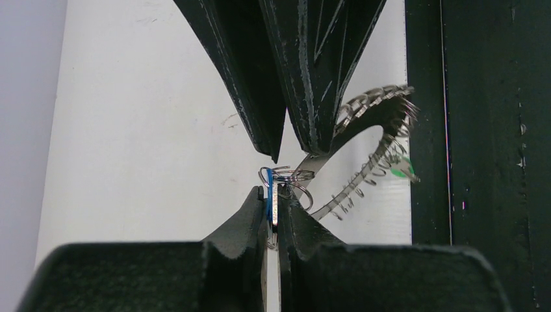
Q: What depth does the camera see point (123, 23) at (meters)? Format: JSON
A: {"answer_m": 0.539}
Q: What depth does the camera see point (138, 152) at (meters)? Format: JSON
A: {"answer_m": 0.481}
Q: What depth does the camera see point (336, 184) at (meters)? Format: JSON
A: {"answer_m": 0.338}
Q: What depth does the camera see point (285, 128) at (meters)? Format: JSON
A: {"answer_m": 0.373}
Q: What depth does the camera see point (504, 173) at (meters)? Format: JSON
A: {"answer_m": 0.272}
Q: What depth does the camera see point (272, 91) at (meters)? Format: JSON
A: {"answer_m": 0.126}
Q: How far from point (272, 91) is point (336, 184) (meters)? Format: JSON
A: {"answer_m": 0.232}
